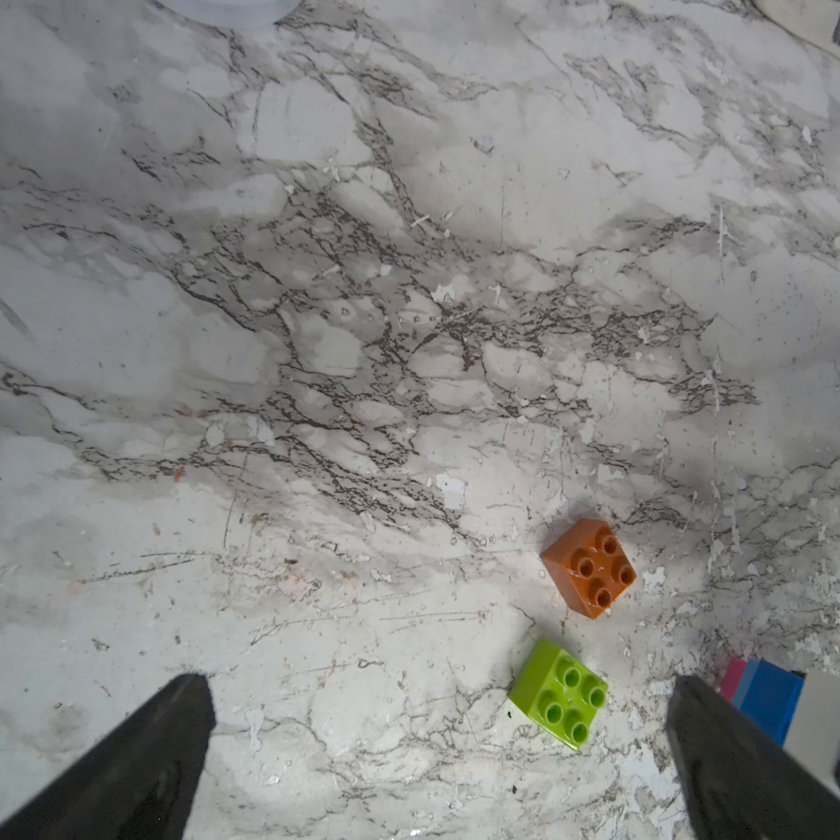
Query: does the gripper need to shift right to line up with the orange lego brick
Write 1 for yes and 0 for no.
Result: 1
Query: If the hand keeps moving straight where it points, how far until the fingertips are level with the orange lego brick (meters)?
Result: 0.107m.
